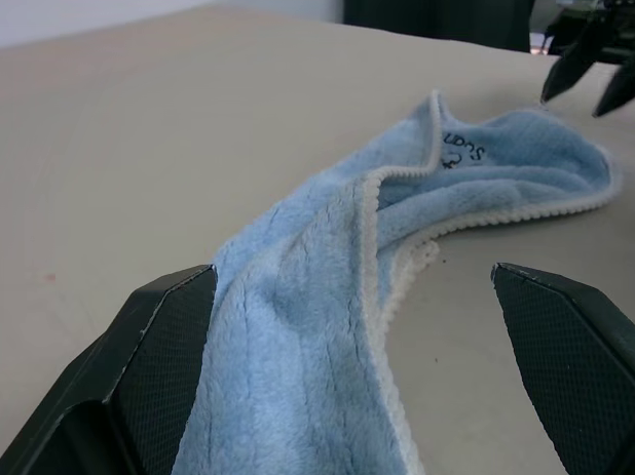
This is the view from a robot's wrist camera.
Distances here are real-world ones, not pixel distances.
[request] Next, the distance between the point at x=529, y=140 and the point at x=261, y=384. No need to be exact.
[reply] Roughly 24 cm
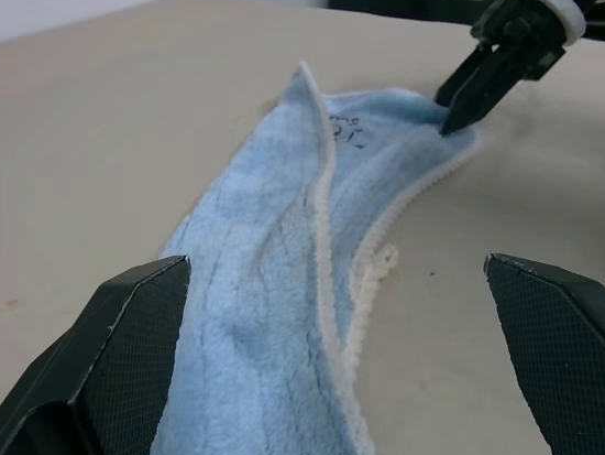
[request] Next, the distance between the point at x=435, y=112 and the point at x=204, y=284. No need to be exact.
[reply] Roughly 23 cm
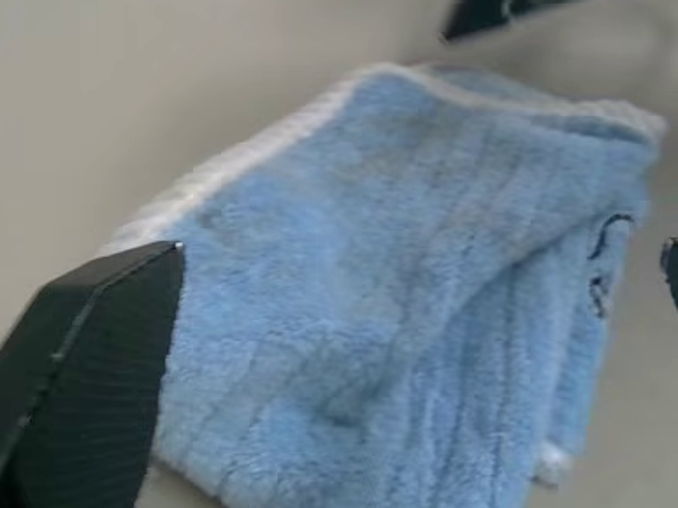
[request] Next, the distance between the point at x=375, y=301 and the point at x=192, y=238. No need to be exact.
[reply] Roughly 5 cm
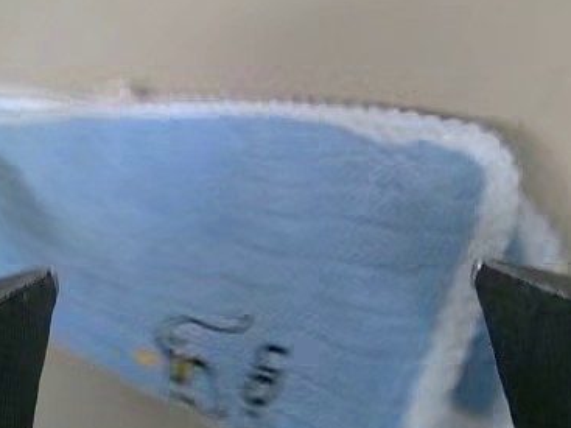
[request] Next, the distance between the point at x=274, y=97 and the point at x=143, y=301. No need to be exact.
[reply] Roughly 9 cm
